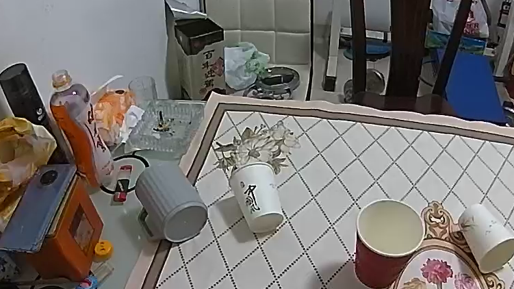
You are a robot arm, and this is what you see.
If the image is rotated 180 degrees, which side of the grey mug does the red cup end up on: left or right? left
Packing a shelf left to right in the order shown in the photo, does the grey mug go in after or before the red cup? before
